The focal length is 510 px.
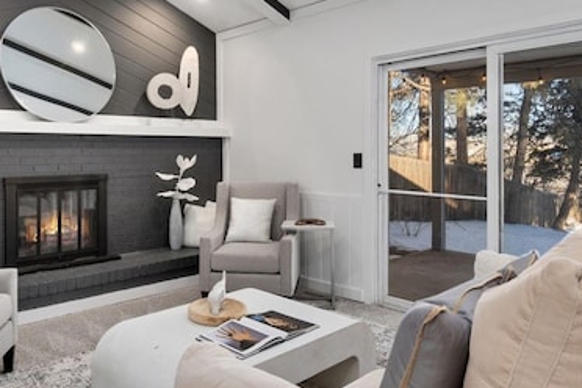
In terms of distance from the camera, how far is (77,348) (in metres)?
3.02

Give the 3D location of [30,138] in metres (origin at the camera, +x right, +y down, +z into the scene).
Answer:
(-2.08, -0.44, 3.80)

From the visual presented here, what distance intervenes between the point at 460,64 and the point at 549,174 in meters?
0.93

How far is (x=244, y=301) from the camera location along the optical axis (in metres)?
2.71

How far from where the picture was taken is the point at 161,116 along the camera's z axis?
4722 millimetres

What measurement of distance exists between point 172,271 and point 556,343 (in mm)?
3796

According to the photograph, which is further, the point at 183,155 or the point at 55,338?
the point at 183,155

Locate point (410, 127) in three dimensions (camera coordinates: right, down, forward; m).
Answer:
(0.89, -0.52, 3.99)

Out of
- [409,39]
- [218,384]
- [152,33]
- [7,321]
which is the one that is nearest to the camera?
[218,384]

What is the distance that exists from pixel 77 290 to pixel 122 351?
1956 millimetres

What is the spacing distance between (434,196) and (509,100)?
2.77ft

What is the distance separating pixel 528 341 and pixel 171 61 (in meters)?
4.37

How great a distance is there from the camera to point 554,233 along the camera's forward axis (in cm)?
338

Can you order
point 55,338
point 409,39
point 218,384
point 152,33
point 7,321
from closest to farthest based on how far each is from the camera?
1. point 218,384
2. point 7,321
3. point 55,338
4. point 409,39
5. point 152,33

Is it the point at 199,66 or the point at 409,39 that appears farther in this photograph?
the point at 199,66

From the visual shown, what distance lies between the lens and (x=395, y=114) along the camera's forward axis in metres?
4.05

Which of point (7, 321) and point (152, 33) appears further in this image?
point (152, 33)

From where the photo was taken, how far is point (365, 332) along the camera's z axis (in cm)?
246

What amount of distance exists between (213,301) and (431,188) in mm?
2150

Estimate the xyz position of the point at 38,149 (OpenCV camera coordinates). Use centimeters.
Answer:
(-203, -35, 385)

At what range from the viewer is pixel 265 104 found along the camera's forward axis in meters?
4.71

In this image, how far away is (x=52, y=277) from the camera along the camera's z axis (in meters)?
3.65

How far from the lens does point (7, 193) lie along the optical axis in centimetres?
367
